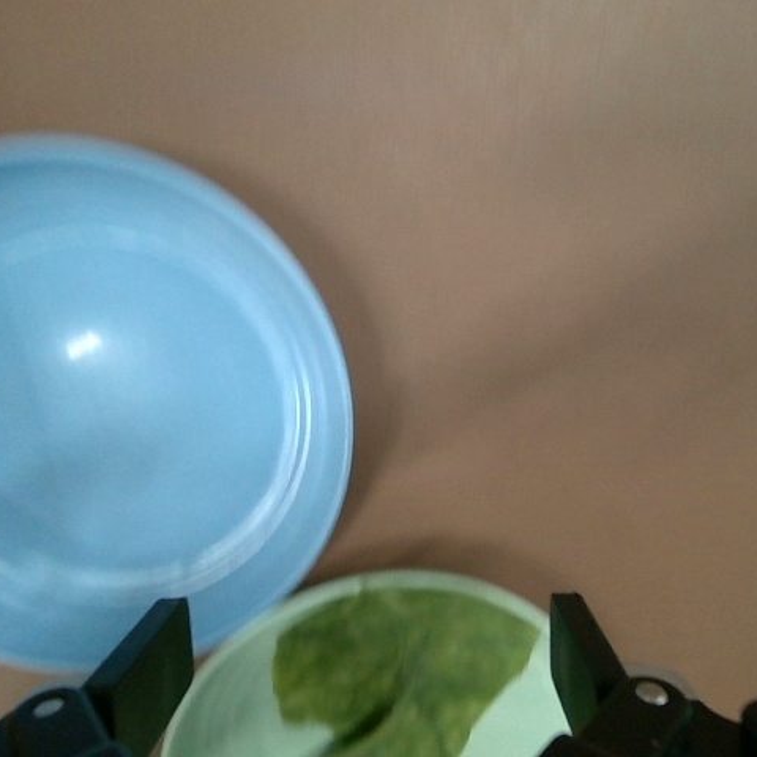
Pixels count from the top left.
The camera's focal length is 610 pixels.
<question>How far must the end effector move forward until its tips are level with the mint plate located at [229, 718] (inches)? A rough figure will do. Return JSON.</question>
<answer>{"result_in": 4}</answer>
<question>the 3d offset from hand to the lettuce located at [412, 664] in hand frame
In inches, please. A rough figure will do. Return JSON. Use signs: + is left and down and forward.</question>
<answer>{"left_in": 0, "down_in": 3, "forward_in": 4}</answer>
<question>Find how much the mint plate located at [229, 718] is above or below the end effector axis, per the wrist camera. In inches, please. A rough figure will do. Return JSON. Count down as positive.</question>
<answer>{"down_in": 4}</answer>
